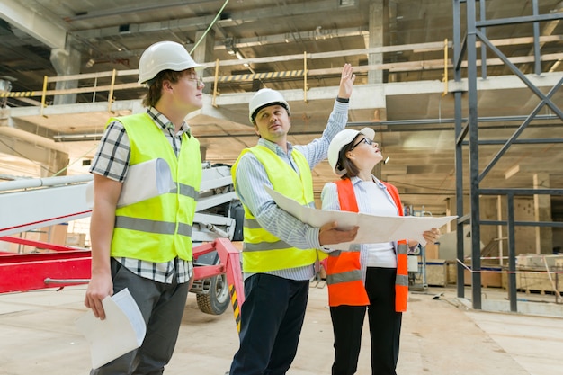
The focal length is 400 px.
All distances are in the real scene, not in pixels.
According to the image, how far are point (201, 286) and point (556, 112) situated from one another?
20.2ft

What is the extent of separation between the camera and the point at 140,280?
4.76 ft

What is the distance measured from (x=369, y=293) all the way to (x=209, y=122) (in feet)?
34.5

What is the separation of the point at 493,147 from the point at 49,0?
615 inches

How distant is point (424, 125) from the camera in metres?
12.0

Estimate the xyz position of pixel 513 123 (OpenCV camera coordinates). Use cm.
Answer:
(659, -181, 1127)

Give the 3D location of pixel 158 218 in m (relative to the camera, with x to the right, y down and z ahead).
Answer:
(-0.47, 0.12, 1.52)

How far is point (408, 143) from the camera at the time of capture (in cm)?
1338

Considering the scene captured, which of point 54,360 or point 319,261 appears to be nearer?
point 319,261

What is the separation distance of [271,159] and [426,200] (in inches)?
933

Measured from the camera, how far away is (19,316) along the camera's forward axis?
481 cm

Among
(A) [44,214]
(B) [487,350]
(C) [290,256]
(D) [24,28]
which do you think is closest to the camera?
(C) [290,256]

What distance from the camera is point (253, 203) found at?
5.42 feet

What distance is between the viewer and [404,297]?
2018 mm

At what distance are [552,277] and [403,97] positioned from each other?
652cm

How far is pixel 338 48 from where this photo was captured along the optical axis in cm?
1555

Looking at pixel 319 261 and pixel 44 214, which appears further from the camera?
pixel 44 214

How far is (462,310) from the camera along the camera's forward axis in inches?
260

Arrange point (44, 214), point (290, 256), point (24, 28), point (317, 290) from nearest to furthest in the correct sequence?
point (290, 256)
point (44, 214)
point (317, 290)
point (24, 28)

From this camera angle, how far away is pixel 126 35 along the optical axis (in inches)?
594

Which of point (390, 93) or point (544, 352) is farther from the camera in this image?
point (390, 93)

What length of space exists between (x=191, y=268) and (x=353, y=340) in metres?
0.90

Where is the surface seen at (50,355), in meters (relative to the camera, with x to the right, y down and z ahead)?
(-1.90, 1.38, 3.27)
